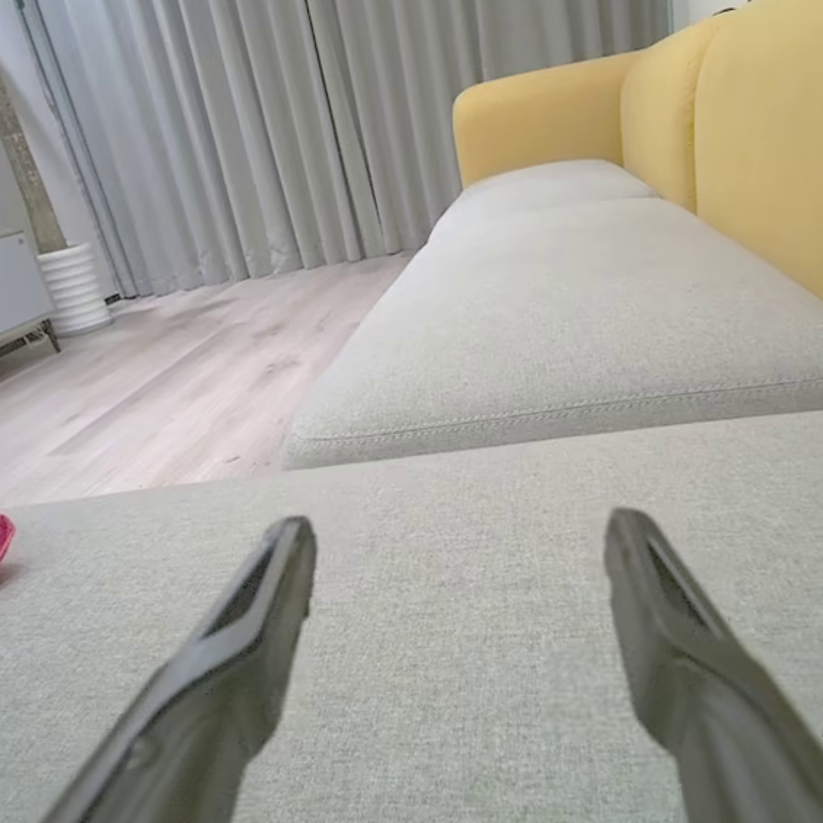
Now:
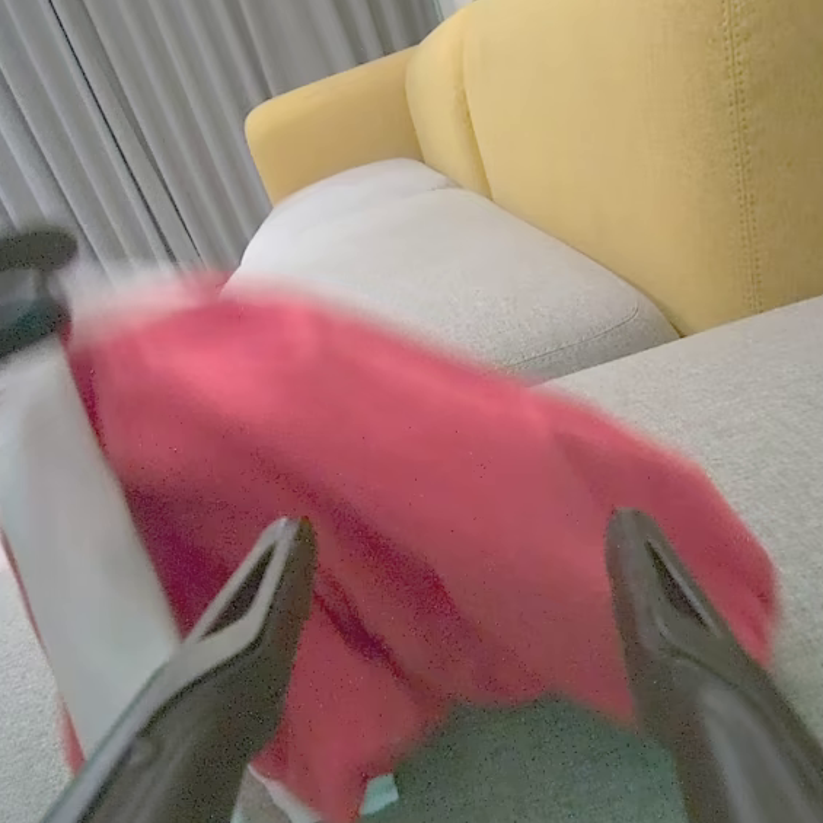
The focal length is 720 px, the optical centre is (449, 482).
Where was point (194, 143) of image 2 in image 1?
[399, 115]
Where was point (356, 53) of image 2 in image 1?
[575, 49]
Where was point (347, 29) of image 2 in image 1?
[572, 26]
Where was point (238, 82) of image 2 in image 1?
[454, 62]
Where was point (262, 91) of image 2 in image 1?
[475, 74]
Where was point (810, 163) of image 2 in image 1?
out of view
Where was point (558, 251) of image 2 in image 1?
[782, 282]
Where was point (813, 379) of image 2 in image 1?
out of view
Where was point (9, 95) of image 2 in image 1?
[242, 42]
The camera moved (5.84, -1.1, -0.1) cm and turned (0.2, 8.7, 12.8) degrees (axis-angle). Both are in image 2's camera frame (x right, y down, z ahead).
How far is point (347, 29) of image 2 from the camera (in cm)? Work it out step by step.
In image 1: (572, 26)
Lens distortion: small
Corrected for the turn = (572, 26) rotated by (-0.2, -8.7, -12.8) degrees = (360, 27)
Parallax in x = 360 − 347 = 13 px
Pixels from centre = 360 − 449 = -89 px
Depth = (focal length × move right − pixels from centre × move ahead) / parallax = (720 × 5.84 − (-89) × (-0.1)) / 13 = (4204.8 − 8.9) / 13 = 4195.9 / 13 = 322.8 cm
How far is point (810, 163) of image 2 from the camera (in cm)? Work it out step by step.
In image 1: out of view, so can't triangulate
Depth ≈ 51.4 cm
